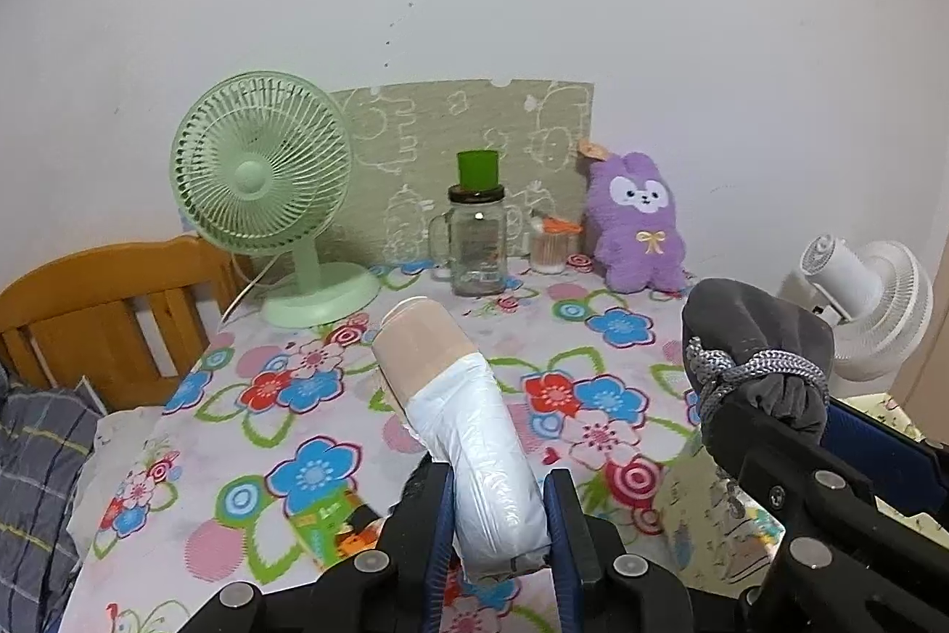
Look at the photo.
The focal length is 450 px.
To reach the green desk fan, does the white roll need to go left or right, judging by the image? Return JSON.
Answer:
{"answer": "left"}
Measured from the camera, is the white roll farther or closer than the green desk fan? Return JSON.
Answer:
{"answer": "closer"}
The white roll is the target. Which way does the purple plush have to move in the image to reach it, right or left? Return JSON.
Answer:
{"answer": "left"}
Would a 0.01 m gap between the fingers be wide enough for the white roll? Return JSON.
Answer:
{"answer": false}
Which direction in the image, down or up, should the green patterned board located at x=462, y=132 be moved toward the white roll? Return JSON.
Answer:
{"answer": "down"}
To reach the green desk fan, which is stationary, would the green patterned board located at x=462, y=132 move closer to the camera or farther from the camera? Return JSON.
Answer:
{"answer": "closer"}
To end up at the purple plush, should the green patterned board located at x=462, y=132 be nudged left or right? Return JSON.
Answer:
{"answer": "right"}
